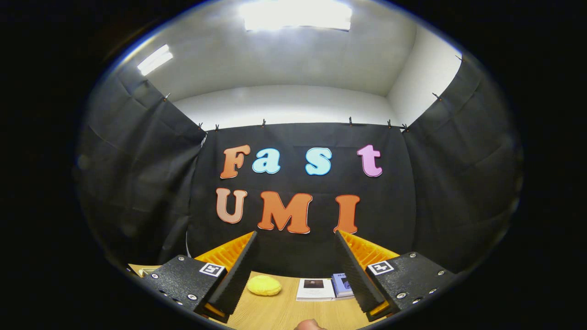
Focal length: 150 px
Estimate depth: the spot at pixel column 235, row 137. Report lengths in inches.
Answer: Its depth is about 57.3 inches.
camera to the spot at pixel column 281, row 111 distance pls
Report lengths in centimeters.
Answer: 213.9 centimeters from the camera.
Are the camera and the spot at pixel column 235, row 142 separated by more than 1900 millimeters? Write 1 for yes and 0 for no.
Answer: 0
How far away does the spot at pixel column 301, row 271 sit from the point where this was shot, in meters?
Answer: Estimated at 0.793 meters.
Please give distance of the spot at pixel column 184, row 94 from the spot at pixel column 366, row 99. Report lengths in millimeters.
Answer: About 3973 millimeters.
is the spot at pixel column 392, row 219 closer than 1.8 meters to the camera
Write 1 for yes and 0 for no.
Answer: 1
